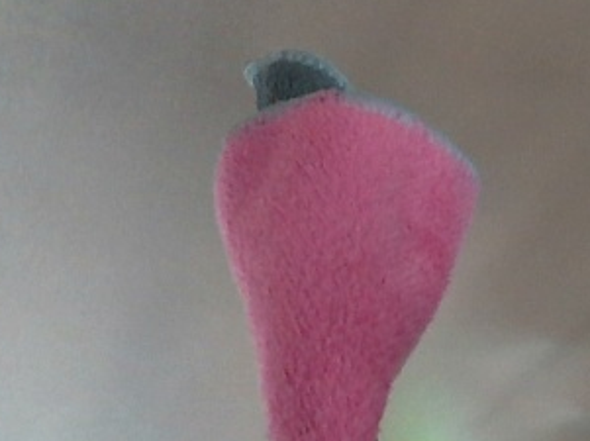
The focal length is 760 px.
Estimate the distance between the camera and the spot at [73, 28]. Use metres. approx. 0.336 m
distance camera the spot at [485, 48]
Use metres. approx. 0.369 m
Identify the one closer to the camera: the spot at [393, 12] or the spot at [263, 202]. the spot at [263, 202]
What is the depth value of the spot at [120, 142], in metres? approx. 0.383 m
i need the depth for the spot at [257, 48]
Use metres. approx. 0.354 m
